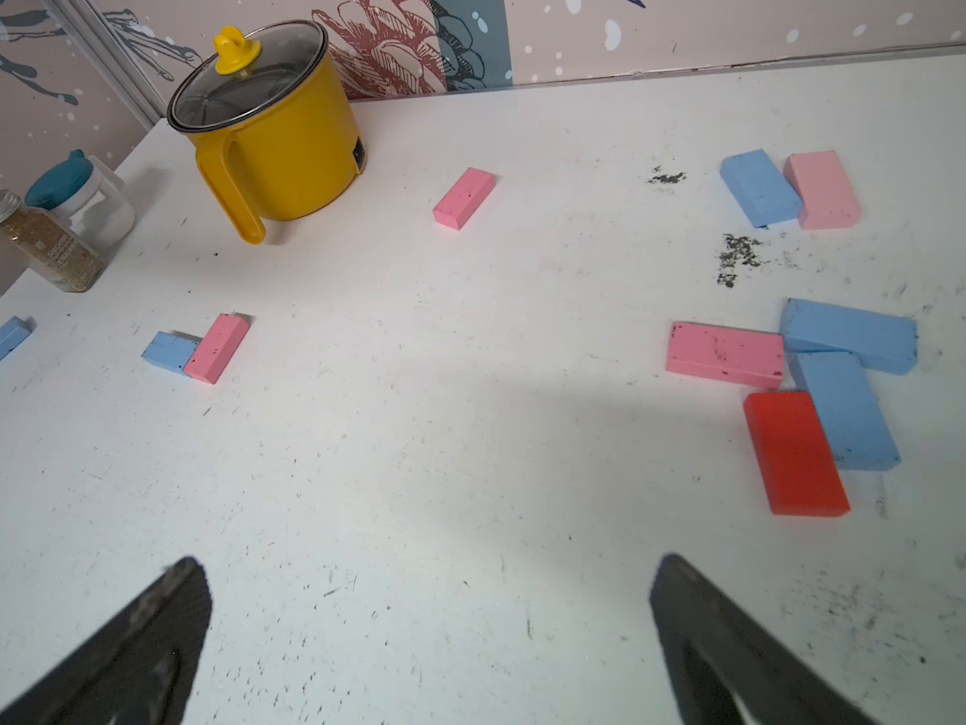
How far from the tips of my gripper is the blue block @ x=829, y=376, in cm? about 27.8 cm
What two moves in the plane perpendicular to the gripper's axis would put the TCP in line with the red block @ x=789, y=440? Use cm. 19.5 cm right, 7.4 cm down
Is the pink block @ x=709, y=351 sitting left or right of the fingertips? right
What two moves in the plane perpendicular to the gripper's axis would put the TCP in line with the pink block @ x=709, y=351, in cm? 17.3 cm right, 5.2 cm down
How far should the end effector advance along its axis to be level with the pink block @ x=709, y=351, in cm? about 18.2 cm
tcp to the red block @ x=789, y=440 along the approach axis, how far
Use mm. about 131 mm
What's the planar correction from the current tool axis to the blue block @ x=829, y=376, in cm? 22.6 cm right, 5.1 cm down
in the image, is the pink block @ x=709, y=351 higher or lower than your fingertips higher
